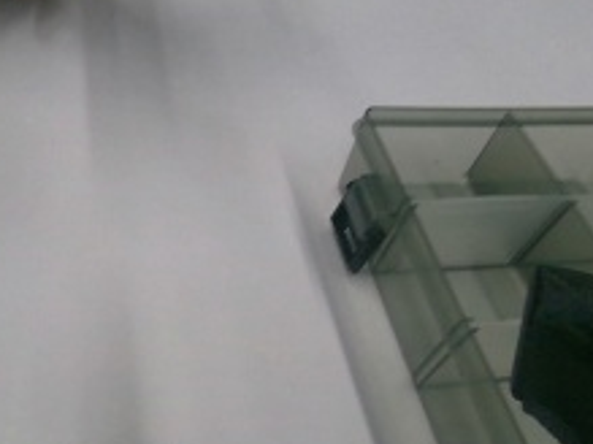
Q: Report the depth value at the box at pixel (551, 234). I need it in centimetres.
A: 24.1cm
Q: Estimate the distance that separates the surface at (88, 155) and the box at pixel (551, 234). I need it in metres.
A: 0.186m
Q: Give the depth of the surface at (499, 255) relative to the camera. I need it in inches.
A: 9.9in
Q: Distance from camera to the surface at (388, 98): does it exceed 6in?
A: yes
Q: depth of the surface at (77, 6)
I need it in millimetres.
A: 313mm
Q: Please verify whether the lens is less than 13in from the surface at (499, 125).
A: yes
